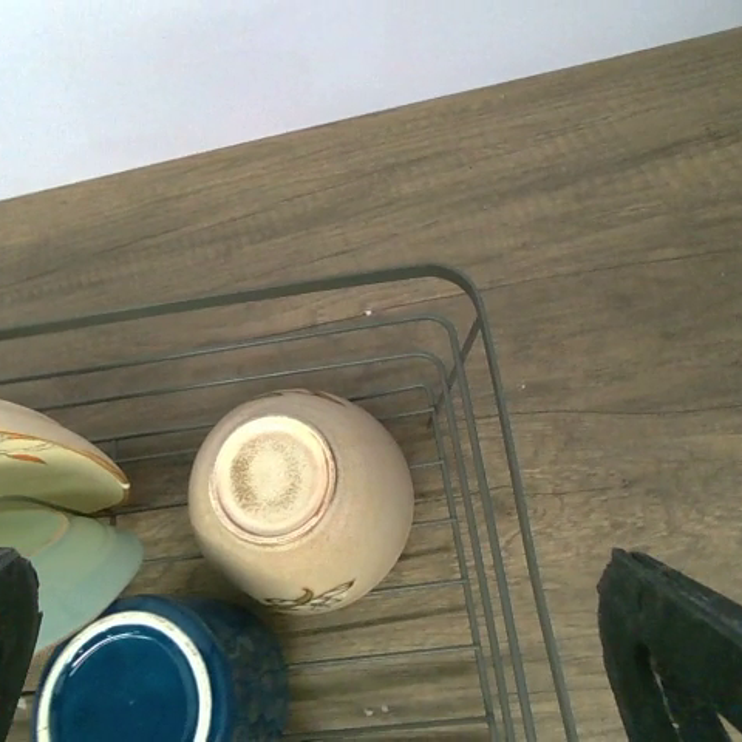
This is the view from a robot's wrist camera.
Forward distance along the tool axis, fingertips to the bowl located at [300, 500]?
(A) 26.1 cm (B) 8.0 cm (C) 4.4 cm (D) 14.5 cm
D
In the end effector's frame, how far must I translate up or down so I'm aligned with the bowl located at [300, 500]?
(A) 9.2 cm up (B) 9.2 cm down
B
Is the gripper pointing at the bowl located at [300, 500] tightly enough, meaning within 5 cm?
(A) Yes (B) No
B
